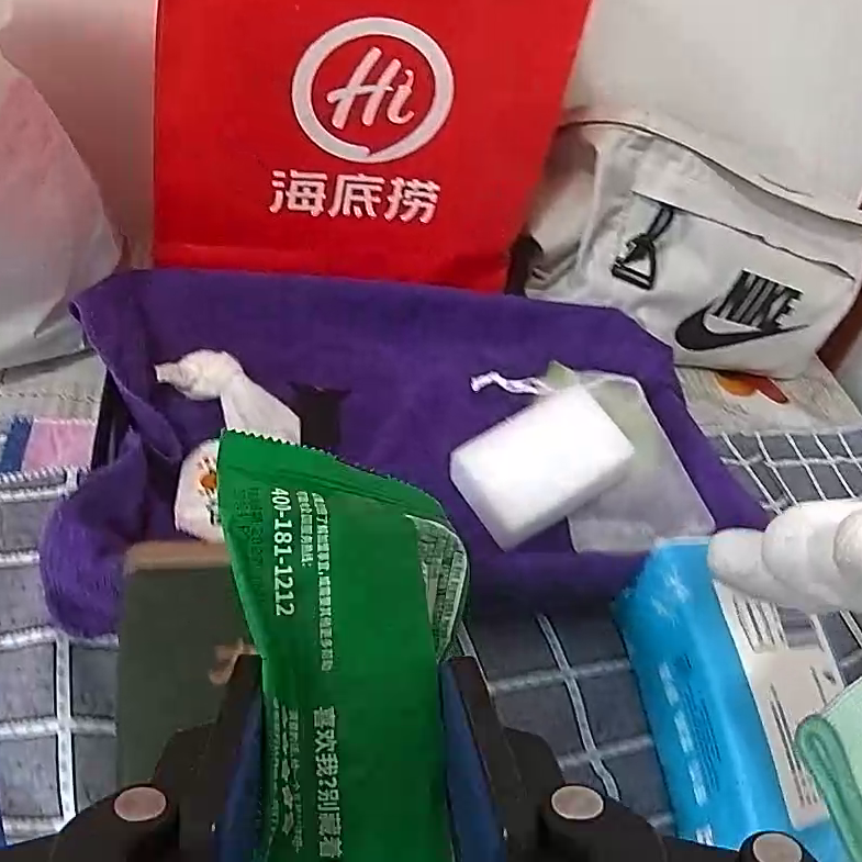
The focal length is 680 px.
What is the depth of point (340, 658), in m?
0.117
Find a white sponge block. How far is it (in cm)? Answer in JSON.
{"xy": [533, 468], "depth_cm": 30.4}
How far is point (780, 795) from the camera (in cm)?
20.3
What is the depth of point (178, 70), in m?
0.282
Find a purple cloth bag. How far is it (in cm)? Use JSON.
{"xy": [399, 348], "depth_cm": 40.2}
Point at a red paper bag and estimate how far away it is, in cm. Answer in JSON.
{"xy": [362, 71], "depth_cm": 29.7}
